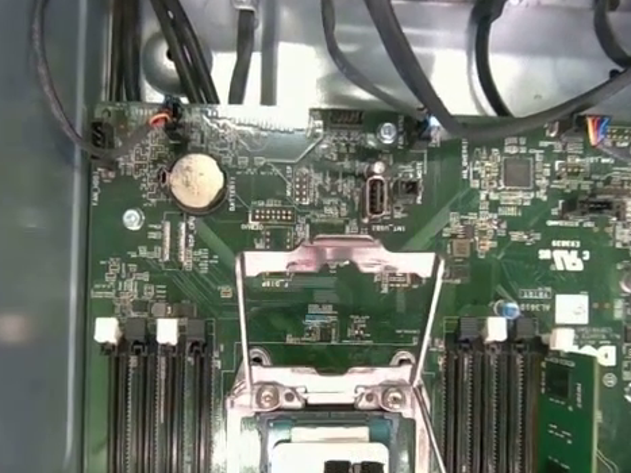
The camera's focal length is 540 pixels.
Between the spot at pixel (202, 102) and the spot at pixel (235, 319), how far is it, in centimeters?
8.7
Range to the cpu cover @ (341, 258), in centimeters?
19.8
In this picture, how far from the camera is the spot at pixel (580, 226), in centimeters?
20.9
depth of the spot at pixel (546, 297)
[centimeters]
20.5
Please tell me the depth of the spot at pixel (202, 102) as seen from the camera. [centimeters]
21.7
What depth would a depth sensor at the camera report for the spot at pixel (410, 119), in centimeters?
20.9
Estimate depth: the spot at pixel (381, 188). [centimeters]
19.6
